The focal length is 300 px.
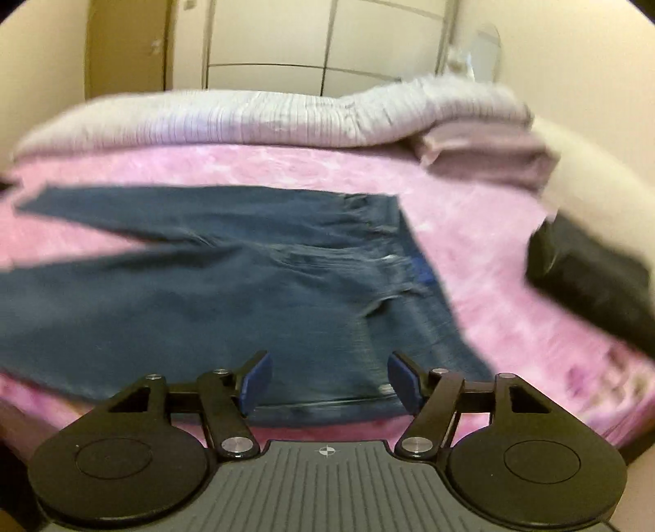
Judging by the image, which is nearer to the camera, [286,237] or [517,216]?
[286,237]

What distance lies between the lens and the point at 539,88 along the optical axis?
2.991 ft

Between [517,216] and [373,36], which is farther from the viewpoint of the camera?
[373,36]

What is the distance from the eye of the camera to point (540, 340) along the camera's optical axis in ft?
0.984

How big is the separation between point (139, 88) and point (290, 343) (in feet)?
7.599

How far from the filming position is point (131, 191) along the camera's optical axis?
47.2 centimetres

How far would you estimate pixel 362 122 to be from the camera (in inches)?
30.25

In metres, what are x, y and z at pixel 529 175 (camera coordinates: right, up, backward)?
(0.654, 0.362, -0.807)

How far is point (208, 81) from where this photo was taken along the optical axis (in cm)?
160.5

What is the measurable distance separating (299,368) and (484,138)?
838mm

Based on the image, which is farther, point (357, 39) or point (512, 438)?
point (357, 39)

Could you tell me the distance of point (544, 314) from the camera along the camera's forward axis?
340mm

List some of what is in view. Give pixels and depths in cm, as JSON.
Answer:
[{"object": "folded mauve cloth", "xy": [490, 161], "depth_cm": 78.4}, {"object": "jeans", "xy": [205, 281], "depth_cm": 32.2}, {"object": "white ribbed cover", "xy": [254, 118], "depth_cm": 71.1}]

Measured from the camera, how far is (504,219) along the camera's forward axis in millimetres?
614

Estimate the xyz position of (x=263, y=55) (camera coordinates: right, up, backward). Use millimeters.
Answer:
(-436, 1476, -1520)

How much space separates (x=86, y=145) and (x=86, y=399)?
890 millimetres

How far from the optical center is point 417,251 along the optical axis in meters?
0.424

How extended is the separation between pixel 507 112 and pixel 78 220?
43.96 inches
